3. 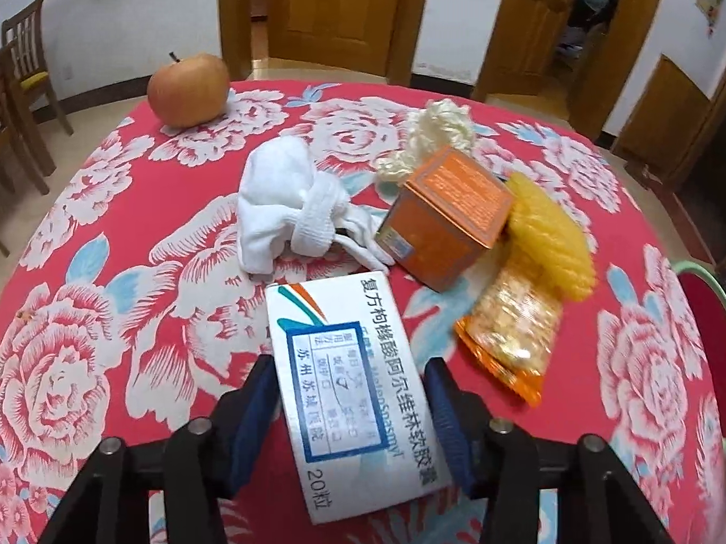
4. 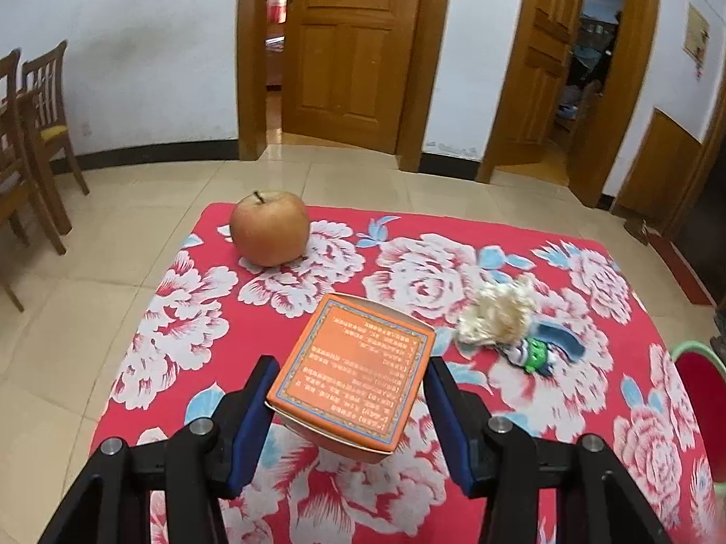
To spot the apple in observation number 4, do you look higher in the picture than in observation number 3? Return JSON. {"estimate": "no"}
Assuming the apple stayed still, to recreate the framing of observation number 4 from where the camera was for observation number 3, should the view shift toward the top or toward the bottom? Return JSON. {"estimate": "toward the top"}
